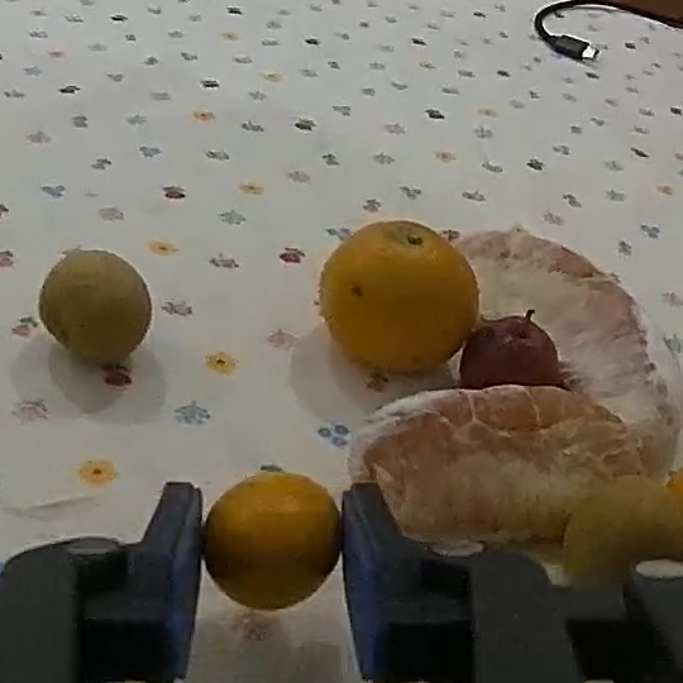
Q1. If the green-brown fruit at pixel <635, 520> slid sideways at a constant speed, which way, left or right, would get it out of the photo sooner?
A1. right

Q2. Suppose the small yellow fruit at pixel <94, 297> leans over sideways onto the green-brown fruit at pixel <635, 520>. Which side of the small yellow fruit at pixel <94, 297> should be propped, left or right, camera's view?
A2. right

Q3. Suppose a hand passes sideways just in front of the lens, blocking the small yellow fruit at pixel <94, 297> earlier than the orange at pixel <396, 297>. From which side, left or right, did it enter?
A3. left

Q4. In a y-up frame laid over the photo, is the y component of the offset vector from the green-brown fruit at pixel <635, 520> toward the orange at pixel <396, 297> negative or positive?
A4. positive

